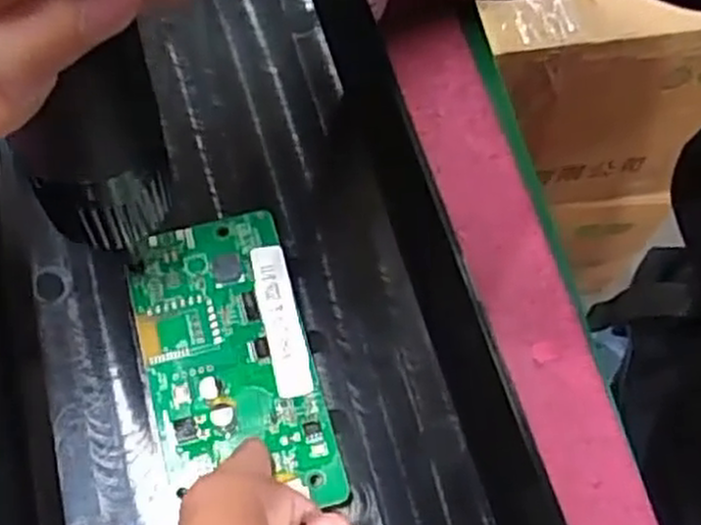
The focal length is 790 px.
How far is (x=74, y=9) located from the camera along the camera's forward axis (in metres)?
0.131

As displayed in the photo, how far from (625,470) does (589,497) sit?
0.53 inches

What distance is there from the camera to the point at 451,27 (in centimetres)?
30.2

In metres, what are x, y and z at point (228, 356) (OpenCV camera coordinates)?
(-0.036, 0.028, 0.232)

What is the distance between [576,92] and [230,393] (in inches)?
20.93

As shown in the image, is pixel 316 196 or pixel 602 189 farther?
pixel 602 189

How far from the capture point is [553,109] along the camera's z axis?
0.692 m

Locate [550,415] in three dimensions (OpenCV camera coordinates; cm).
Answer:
(6.0, 4.6, 23.8)

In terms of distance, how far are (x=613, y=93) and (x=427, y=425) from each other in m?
0.528

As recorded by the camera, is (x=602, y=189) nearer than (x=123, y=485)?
No

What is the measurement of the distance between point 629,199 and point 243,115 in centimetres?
69.5

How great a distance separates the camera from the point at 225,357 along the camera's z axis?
0.762ft

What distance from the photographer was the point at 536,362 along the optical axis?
0.245m

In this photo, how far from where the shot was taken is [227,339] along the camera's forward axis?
0.234 m

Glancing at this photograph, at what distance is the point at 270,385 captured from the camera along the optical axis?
0.229m

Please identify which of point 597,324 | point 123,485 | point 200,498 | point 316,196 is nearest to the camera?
point 200,498

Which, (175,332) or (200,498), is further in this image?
(175,332)

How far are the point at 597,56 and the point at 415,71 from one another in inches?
15.56

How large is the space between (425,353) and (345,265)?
0.038 metres

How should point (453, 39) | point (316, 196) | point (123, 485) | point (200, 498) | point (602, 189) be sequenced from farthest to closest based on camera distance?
point (602, 189)
point (453, 39)
point (316, 196)
point (123, 485)
point (200, 498)

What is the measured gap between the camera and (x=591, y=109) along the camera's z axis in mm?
702

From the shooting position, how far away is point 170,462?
0.720ft

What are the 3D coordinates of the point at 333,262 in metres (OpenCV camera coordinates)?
(-0.005, 0.000, 0.254)
